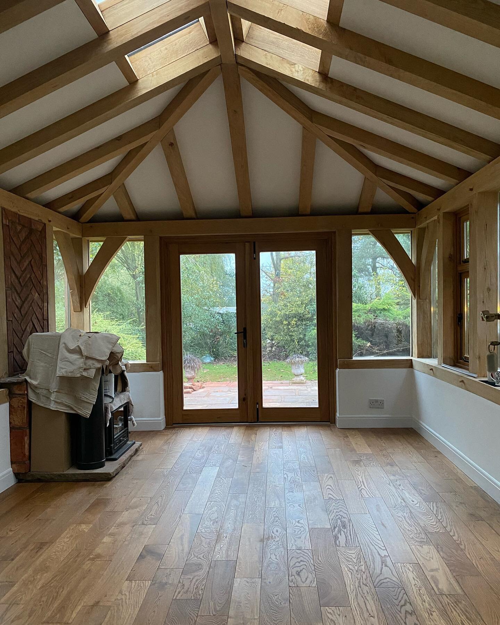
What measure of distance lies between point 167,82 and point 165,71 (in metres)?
0.09

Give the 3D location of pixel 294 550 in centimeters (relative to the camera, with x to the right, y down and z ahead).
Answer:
(26, 138, 279)

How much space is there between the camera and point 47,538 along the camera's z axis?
300 cm

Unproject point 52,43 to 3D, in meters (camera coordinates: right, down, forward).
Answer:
(-1.19, -1.62, 2.90)

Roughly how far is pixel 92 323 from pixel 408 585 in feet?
14.9

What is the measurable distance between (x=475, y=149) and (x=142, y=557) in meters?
3.55

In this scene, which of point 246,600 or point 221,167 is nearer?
point 246,600

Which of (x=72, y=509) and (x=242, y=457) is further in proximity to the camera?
(x=242, y=457)

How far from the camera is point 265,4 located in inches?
120

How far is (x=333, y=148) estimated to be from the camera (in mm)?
4625

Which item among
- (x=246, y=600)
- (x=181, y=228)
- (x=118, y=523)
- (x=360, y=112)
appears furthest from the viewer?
(x=181, y=228)

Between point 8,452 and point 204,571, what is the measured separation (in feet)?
7.37

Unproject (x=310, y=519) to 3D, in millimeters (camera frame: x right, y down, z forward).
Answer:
(402, 1370, 3189)

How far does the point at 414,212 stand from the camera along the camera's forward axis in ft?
18.0

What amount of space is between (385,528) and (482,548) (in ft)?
1.81

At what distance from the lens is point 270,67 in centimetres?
369

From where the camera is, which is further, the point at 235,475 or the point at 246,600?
the point at 235,475

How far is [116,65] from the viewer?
3.39 meters

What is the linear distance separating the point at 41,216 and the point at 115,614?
12.0 ft

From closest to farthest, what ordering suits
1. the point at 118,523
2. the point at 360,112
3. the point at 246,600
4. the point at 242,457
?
the point at 246,600, the point at 118,523, the point at 360,112, the point at 242,457

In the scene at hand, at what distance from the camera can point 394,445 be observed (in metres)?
4.82

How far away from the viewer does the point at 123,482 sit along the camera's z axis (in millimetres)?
3941

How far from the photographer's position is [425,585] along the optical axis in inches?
94.7
